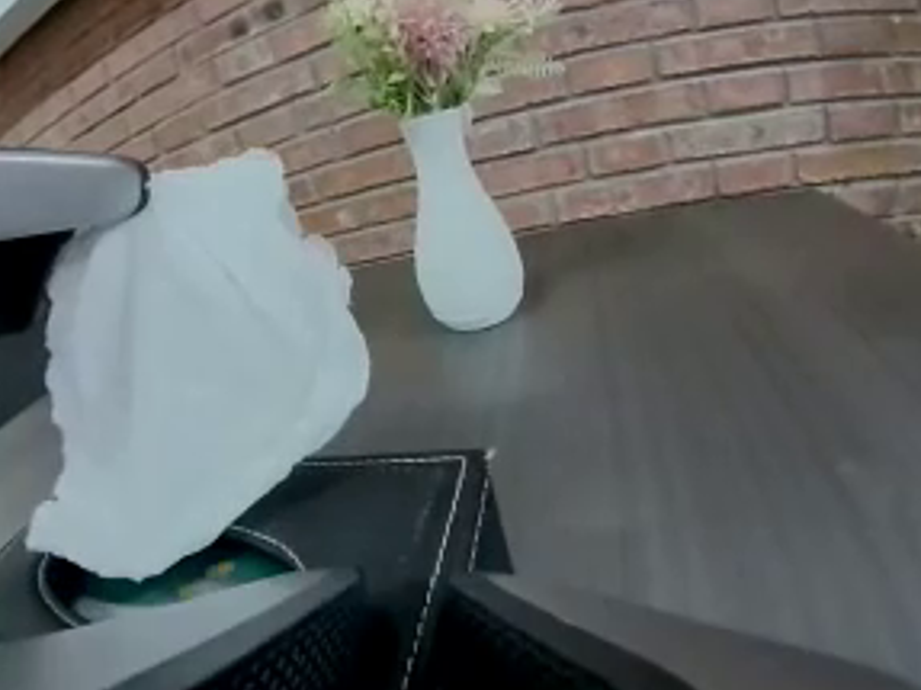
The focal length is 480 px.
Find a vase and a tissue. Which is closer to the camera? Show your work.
Vase: at (460, 242), depth: about 43.8 cm
Tissue: at (194, 351), depth: about 15.3 cm
Depths: 15.3 < 43.8
Closer to the camera: tissue
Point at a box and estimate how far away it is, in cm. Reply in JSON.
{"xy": [344, 521], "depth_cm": 14.1}
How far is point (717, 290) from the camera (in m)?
0.40
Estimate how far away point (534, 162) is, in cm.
67.5
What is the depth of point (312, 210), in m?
0.80
